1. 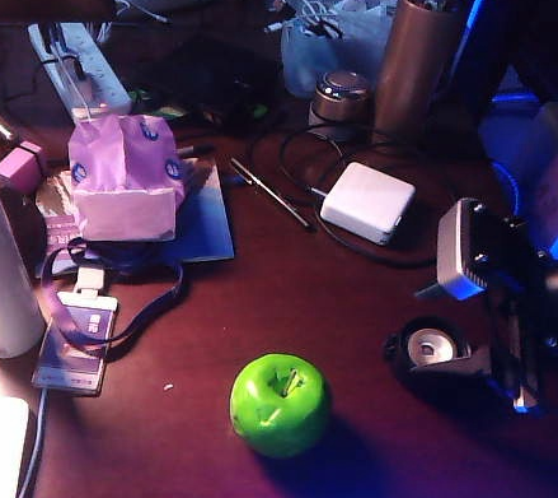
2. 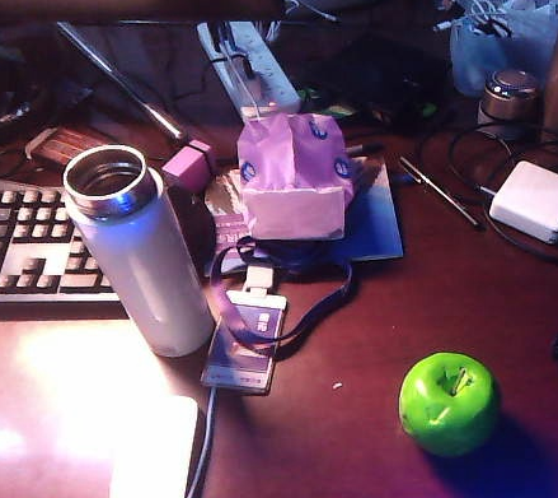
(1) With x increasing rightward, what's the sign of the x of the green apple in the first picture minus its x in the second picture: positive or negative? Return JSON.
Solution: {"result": "negative"}
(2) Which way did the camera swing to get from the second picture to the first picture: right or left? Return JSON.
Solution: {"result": "right"}
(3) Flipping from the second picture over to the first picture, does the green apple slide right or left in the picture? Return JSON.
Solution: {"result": "left"}
